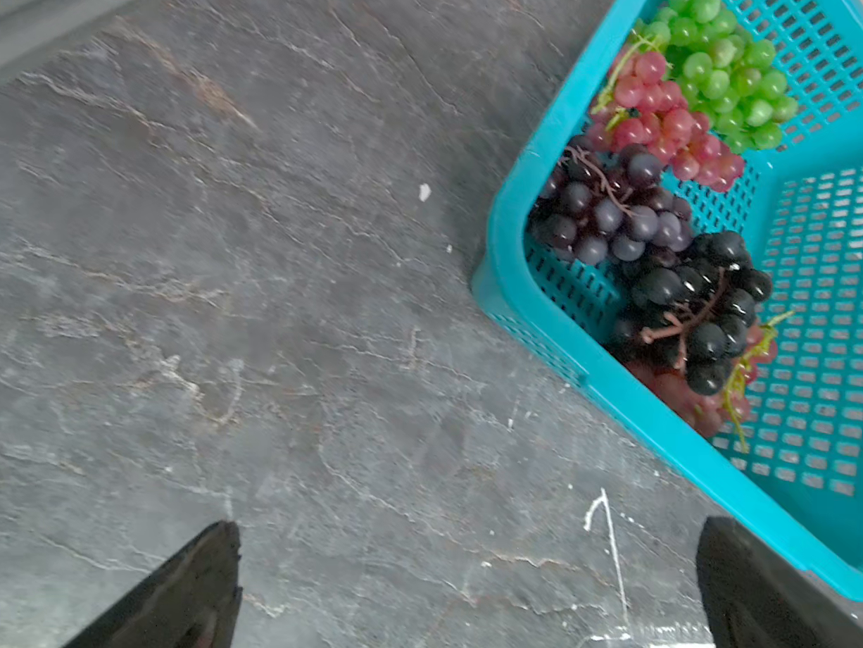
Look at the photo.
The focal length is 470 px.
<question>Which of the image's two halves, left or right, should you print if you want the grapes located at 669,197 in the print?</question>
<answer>Right.</answer>
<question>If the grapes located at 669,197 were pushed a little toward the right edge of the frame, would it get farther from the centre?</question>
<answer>Yes.</answer>
